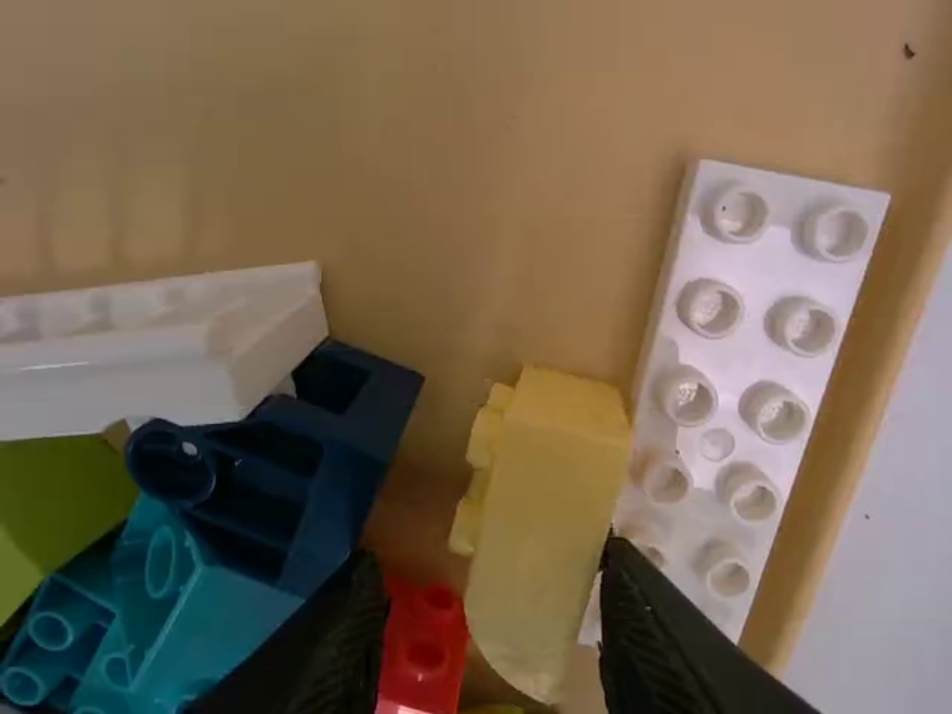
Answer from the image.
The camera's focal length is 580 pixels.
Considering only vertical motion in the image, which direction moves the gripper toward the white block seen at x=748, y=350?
up
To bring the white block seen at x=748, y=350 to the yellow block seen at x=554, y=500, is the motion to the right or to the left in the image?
left
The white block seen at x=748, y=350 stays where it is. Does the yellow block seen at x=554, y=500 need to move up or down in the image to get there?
up
